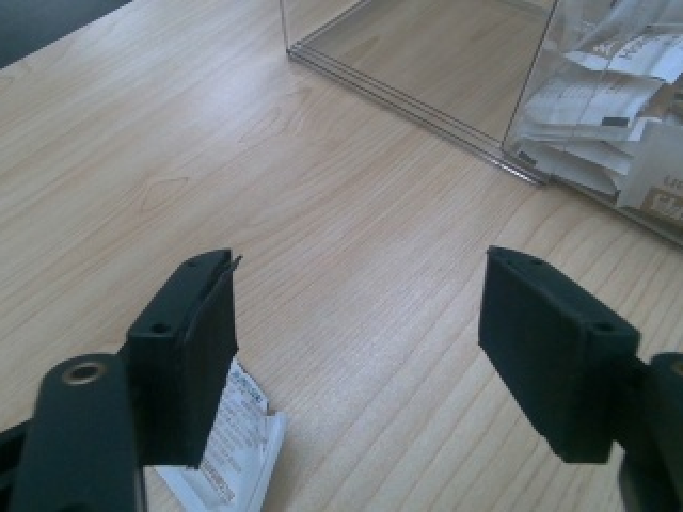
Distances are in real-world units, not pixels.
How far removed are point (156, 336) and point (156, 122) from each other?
242mm

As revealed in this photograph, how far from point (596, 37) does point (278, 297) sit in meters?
0.197

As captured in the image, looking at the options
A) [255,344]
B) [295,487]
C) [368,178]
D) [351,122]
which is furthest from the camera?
[351,122]

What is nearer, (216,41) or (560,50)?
(560,50)

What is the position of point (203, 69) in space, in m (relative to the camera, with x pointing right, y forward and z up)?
(-0.092, 0.304, 0.125)

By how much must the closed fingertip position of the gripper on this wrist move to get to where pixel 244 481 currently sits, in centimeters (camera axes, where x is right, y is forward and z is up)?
(-3.6, 4.3, -7.0)

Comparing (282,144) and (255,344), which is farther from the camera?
(282,144)

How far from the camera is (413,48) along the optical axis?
0.314 metres

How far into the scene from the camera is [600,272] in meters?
0.217

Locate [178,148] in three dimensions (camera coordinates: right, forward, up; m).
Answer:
(-0.095, 0.263, 0.062)

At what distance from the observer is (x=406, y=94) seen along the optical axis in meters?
0.282

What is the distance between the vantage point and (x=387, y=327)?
0.660ft

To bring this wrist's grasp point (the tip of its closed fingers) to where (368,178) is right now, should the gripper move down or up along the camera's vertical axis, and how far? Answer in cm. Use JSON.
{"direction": "up", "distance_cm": 4.9}

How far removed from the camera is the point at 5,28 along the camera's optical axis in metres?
1.511

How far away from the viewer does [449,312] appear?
0.205 meters

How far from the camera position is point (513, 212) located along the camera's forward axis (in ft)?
0.775

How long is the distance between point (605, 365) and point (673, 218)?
177 mm

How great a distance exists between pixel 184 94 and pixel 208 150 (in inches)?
2.20

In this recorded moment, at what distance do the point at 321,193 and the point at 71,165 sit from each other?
0.146m

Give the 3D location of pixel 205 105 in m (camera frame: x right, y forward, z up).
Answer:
(-0.085, 0.284, 0.094)

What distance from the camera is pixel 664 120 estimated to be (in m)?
0.207

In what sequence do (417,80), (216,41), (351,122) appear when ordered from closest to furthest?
(351,122), (417,80), (216,41)

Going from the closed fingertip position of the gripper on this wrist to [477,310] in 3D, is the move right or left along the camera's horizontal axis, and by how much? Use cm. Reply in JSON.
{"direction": "right", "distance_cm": 5.6}

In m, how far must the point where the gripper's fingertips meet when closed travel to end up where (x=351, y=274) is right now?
0.102

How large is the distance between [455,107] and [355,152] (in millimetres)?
70

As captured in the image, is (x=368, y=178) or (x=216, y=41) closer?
(x=368, y=178)

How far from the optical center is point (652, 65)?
0.207 metres
